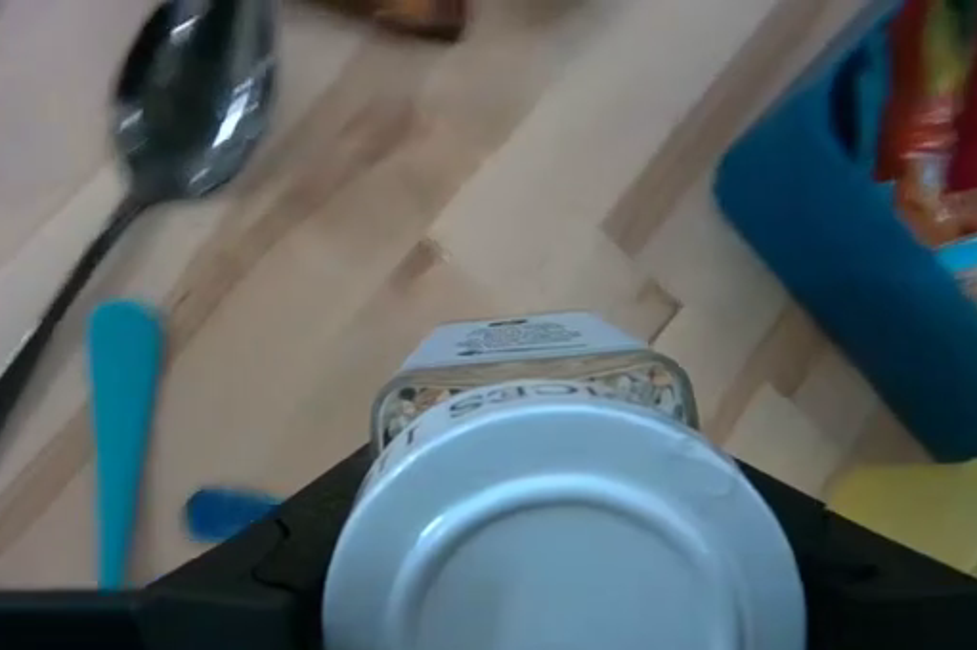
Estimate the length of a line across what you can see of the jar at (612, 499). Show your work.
Actual size ≈ 4.0 cm
Edge pixels: (354, 499), (763, 499)
Size in pixels = 763 − 354 = 409 px
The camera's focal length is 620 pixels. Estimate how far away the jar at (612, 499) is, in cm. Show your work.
Depth = focal length × actual size / size in pixels = 620 × 4.0 / 409 = 6.1 cm
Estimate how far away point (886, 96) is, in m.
0.217
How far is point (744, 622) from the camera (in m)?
0.059
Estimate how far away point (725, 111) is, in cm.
23.5
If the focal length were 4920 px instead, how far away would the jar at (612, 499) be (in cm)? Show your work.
Depth = focal length × actual size / size in pixels = 4920 × 4.0 / 409 = 48.1 cm
